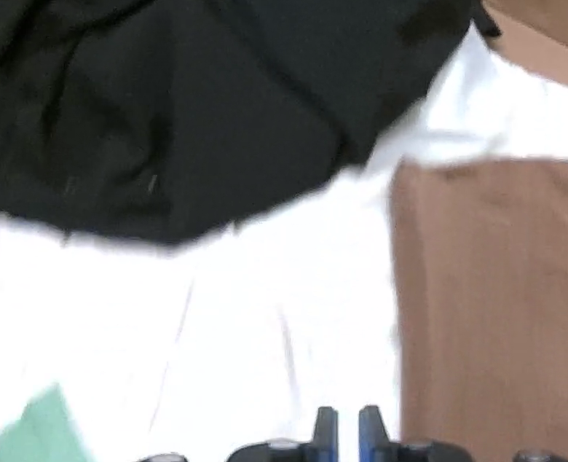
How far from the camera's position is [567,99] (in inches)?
13.52

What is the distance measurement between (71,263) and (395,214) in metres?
0.14

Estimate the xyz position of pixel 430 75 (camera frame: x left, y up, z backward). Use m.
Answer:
(-0.072, 0.080, -0.258)

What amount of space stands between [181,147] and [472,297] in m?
0.14

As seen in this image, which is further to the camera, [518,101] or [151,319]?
[518,101]

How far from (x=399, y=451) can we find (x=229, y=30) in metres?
0.20

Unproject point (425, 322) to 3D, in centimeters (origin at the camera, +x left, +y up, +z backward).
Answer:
(-5.7, -3.7, -21.2)

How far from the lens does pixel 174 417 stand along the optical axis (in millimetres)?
178

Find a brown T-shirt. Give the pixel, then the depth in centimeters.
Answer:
(552, 304), 23.4 centimeters

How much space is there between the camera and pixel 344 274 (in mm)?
224

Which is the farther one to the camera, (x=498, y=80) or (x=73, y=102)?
(x=498, y=80)

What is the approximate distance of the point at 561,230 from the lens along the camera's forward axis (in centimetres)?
26.1

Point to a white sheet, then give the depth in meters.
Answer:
(239, 304), 0.206 meters

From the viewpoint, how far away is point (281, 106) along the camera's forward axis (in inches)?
9.15

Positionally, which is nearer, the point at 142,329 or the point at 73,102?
the point at 142,329

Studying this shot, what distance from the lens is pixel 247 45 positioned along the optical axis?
234mm

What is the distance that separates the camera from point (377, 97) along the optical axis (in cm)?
24.2

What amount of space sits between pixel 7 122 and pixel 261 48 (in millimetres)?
127

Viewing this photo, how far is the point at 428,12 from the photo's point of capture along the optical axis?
0.823 ft
